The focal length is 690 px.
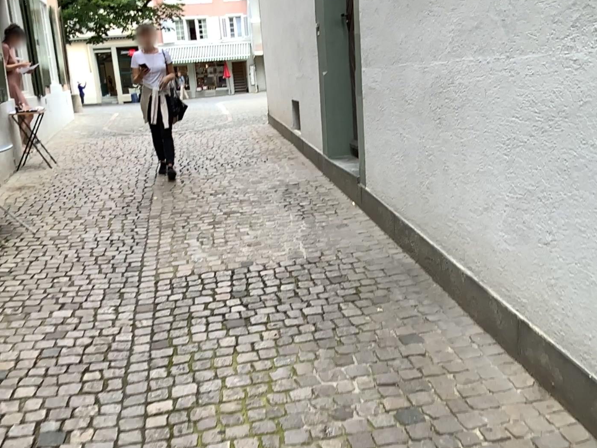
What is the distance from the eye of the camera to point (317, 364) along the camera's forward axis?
2.92 meters

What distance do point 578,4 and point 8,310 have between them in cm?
319

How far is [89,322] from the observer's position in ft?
11.8

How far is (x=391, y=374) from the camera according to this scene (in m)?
2.76

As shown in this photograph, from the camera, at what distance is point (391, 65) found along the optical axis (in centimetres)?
430

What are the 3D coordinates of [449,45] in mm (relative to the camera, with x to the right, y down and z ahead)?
(708, -831, 3244)

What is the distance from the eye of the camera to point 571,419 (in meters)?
2.32

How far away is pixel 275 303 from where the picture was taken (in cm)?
365

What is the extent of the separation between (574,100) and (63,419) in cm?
219

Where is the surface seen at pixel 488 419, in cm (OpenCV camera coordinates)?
(67, 69, 238)

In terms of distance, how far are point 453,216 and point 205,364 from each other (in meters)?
1.41

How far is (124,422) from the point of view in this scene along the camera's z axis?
260 centimetres

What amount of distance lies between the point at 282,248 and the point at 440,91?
1627 millimetres

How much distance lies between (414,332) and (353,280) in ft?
2.61

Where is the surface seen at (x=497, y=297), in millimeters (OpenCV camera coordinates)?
(853, 312, 2915)

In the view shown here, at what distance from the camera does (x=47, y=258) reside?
15.6 ft

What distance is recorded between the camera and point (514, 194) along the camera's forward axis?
8.86 feet

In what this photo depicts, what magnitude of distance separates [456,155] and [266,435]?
5.38 ft
